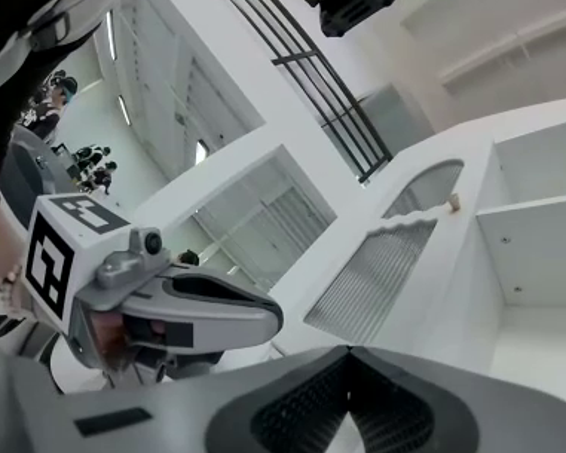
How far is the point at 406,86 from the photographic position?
2814 millimetres

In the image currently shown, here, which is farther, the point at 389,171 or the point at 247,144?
the point at 389,171

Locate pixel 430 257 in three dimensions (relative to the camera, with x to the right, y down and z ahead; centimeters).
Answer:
(19.9, 4.2, 25.9)

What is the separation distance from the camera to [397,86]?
9.536 ft

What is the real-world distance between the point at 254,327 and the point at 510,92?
477.3cm

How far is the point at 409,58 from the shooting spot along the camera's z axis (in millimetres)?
2913

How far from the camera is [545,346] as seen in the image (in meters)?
0.175

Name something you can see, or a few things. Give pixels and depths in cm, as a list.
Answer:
- door [373,276]: 33.4 cm

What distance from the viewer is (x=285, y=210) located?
265.8 cm

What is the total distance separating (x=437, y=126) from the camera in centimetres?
293.9

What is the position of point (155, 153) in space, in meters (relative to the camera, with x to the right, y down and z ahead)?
(-3.006, -1.654, 5.106)

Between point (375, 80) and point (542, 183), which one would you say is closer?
point (542, 183)

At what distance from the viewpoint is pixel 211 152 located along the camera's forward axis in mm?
2995

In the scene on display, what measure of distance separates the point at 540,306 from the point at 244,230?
13.920ft

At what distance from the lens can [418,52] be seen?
2967 millimetres

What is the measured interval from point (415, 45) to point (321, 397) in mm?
4923

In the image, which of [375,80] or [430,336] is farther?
[375,80]

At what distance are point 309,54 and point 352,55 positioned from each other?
1020 millimetres
